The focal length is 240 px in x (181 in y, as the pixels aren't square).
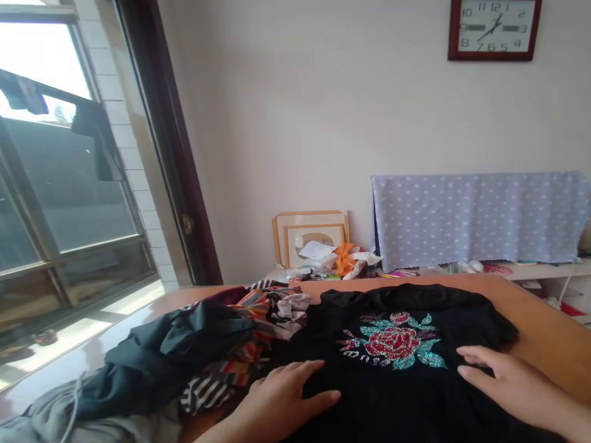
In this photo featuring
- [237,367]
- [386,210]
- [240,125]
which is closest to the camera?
[237,367]

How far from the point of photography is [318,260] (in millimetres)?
1479

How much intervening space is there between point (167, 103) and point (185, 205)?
62.9 cm

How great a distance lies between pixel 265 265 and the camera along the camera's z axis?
183.3cm

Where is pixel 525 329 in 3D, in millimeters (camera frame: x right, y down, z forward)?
(506, 325, 422)

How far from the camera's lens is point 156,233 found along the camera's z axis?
1658 millimetres

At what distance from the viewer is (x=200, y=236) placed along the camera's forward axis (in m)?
1.633

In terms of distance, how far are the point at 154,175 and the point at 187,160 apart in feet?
0.588

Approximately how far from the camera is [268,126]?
4.713 ft

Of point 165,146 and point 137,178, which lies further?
point 137,178

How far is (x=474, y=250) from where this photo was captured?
4.225 ft

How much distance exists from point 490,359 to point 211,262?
5.471ft

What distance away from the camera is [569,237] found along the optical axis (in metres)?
1.172

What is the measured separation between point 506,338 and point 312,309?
481mm

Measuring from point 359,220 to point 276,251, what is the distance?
25.37 inches

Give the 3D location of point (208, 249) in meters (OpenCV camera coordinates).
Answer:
(-0.493, 0.232, 1.706)

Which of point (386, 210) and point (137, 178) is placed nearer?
point (386, 210)

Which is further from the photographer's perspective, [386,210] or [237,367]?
[386,210]

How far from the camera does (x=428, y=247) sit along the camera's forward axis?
132.3cm

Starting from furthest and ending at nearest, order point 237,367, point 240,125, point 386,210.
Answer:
point 240,125
point 386,210
point 237,367

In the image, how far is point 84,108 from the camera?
2.229 m

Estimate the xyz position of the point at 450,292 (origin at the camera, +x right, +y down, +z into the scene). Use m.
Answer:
(0.447, 0.280, 0.616)

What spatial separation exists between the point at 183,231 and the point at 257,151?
2.309 feet
